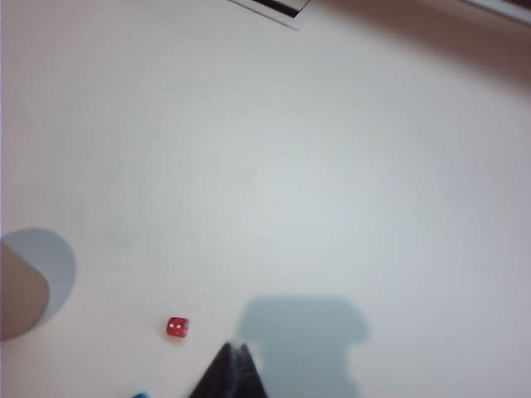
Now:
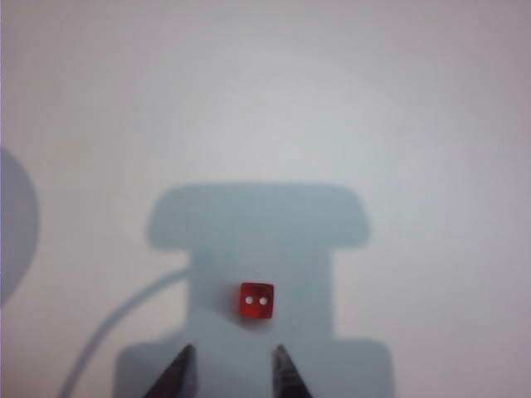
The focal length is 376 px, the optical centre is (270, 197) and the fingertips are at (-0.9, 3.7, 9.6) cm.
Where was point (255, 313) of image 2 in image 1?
[175, 333]
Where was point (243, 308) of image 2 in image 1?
[168, 329]
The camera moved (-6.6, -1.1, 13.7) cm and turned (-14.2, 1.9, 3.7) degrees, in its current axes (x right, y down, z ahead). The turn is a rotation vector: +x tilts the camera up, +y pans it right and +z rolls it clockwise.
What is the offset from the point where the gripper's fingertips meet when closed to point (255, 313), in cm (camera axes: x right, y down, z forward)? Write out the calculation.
In image 1: (175, 333)
Lens distortion: small
Without the rotation = (175, 333) rotated by (14.2, -1.9, -3.7) degrees = (173, 241)
Parallax in x = 173 - 255 = -82 px
Pixels from centre = 173 - 270 = -97 px
Depth = (focal length * move right - pixels from centre * move ahead) / parallax = (376 * (-6.6) - (-97) * 13.7) / (-82) = (-2481.6 - (-1328.9)) / (-82) = -1152.7 / (-82) = 14.1 cm
Right of the camera = (x - centre x) * depth / focal length = (255 - 270) * 14.1 / 376 = -0.6 cm
Down from the camera = (y - centre y) * depth / focal length = (313 - 197) * 14.1 / 376 = 4.3 cm
From the fingertips = (right, down, depth) - fingertips = (-0.6, 4.3, 14.1) - (-0.9, 3.7, 9.6) = (0.3, 0.6, 4.5) cm
Between the fingers? no
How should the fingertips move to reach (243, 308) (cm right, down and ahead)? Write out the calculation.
In image 1: (168, 329)
Lens distortion: small
Without the rotation = (168, 329) rotated by (14.2, -1.9, -3.7) degrees = (166, 238)
Parallax in x = 166 - 243 = -77 px
Pixels from centre = 166 - 270 = -104 px
Depth = (focal length * move right - pixels from centre * move ahead) / parallax = (376 * (-6.6) - (-104) * 13.7) / (-77) = (-2481.6 - (-1424.8)) / (-77) = -1056.8 / (-77) = 13.7 cm
Right of the camera = (x - centre x) * depth / focal length = (243 - 270) * 13.7 / 376 = -1.0 cm
Down from the camera = (y - centre y) * depth / focal length = (308 - 197) * 13.7 / 376 = 4.0 cm
From the fingertips = (right, down, depth) - fingertips = (-1.0, 4.0, 13.7) - (-0.9, 3.7, 9.6) = (-0.1, 0.3, 4.1) cm
Between the fingers? no
